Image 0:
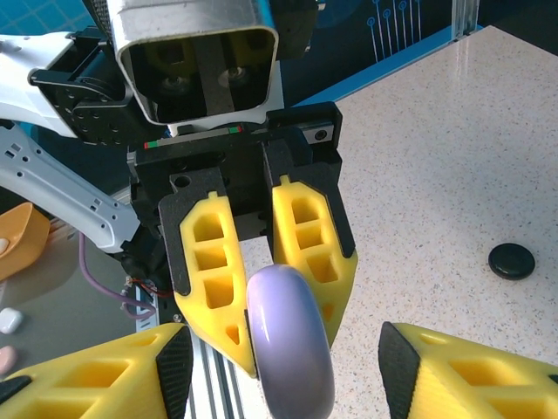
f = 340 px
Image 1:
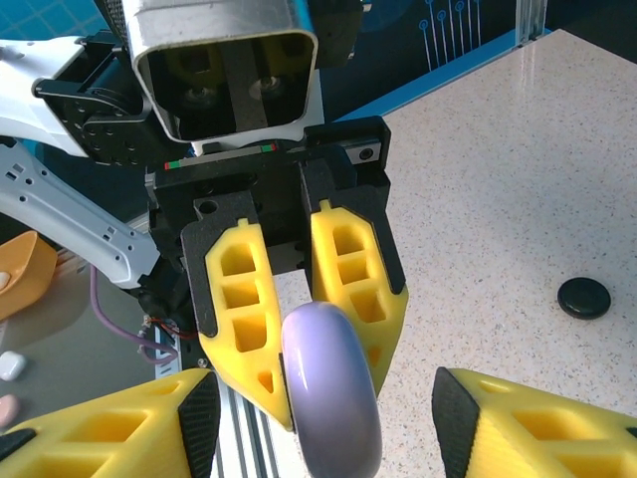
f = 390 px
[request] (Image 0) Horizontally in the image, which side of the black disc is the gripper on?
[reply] Left
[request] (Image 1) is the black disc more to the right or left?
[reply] Right
